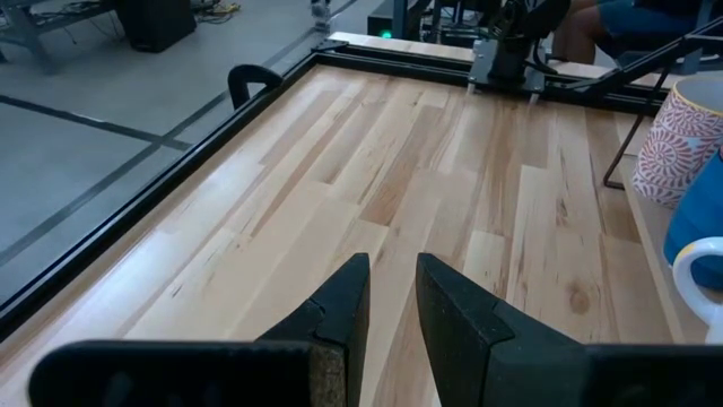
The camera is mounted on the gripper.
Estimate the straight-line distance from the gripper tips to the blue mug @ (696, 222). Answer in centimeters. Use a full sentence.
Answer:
The distance separating the blue mug @ (696, 222) from the fingertips is 30.9 cm.
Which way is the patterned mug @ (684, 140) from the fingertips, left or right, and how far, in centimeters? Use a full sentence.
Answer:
Seen from the wrist camera, the patterned mug @ (684, 140) is offset from the fingertips by 27.8 cm to the right.
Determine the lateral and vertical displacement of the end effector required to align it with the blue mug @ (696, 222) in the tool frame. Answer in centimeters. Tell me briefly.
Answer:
Shift 25.3 cm to the right and 5.4 cm down.
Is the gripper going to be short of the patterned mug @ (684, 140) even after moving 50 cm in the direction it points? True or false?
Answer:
false
